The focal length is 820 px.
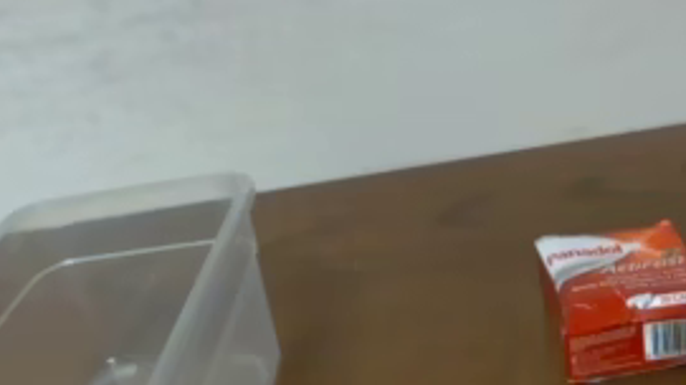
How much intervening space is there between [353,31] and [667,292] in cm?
29.7

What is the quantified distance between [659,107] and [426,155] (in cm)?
16.6

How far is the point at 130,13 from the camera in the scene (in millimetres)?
577

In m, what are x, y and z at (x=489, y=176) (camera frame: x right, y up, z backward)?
(0.104, 0.011, -0.576)

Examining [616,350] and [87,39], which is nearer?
[616,350]

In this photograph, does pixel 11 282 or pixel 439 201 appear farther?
pixel 439 201

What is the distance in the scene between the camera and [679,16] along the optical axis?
543 millimetres

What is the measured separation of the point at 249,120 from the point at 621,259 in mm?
307

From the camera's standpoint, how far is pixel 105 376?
0.440 metres

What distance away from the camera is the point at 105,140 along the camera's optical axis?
61.9 cm

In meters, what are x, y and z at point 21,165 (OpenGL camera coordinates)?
(-0.239, 0.018, -0.633)

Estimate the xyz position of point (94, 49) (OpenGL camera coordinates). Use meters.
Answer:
(-0.170, 0.097, -0.590)

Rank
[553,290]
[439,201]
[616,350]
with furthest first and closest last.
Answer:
1. [439,201]
2. [553,290]
3. [616,350]

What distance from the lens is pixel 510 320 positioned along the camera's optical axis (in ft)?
1.370

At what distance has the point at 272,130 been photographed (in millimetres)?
604

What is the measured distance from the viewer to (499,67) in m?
0.569

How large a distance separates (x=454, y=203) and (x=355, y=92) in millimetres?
108

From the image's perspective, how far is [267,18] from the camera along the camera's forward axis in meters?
0.570

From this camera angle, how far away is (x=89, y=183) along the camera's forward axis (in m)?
0.636

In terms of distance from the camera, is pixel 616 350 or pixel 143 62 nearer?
pixel 616 350

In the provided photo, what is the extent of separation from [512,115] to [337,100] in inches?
4.86

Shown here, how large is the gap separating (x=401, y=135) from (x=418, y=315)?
0.189 m

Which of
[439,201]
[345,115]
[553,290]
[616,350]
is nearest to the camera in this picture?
[616,350]
